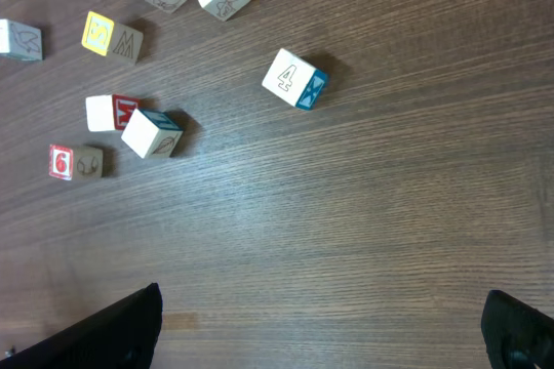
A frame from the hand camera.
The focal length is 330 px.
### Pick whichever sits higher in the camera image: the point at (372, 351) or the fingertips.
The fingertips.

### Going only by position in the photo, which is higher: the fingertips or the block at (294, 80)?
The block at (294, 80).

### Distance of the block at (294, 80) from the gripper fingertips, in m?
Approximately 0.171 m.

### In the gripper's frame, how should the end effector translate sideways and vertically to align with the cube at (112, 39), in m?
Left: 0.177 m, then up: 0.066 m.

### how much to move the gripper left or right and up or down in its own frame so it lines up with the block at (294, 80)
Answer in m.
Left: 0.020 m, then up: 0.041 m.

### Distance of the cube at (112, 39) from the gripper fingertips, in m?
Approximately 0.295 m.

